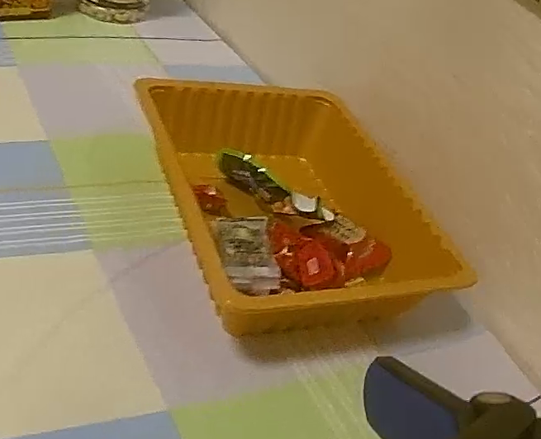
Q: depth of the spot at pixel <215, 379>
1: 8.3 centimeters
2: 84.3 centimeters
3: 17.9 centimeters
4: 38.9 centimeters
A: 4: 38.9 centimeters
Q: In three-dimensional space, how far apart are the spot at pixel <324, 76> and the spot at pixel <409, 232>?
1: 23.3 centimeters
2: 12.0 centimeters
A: 1: 23.3 centimeters
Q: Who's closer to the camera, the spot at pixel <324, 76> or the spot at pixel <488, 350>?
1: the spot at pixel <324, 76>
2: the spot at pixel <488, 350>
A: 2: the spot at pixel <488, 350>
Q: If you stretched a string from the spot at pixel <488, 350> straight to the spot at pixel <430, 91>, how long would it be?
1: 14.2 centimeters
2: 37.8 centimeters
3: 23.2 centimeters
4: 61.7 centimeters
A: 3: 23.2 centimeters
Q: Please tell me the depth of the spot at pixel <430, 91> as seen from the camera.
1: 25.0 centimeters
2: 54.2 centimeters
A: 2: 54.2 centimeters
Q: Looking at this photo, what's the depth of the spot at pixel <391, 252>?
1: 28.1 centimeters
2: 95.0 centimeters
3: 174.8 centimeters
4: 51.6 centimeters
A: 4: 51.6 centimeters
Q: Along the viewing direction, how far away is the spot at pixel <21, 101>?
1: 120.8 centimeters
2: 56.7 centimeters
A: 2: 56.7 centimeters
